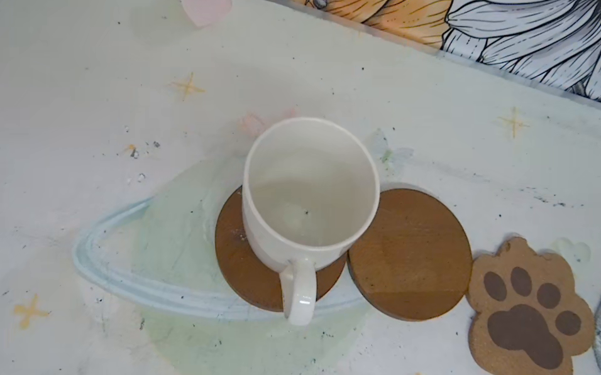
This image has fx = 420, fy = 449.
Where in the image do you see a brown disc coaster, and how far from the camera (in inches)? 237,263, 13.0 in
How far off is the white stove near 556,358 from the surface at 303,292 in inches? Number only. No white stove in this image.
